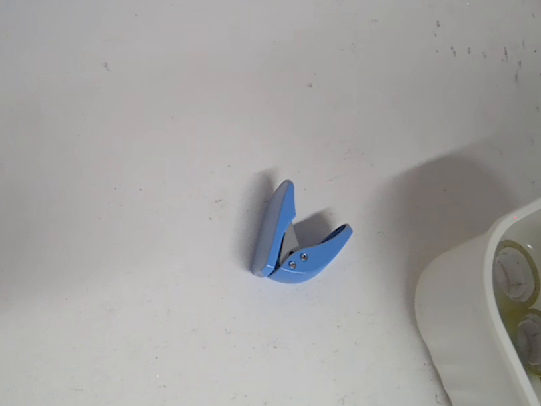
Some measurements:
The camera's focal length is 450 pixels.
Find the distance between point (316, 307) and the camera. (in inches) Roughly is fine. about 12 in
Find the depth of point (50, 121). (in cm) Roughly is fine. about 25 cm
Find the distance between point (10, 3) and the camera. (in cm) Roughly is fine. about 27 cm
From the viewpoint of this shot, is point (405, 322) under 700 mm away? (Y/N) Y
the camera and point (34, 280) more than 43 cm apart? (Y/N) N
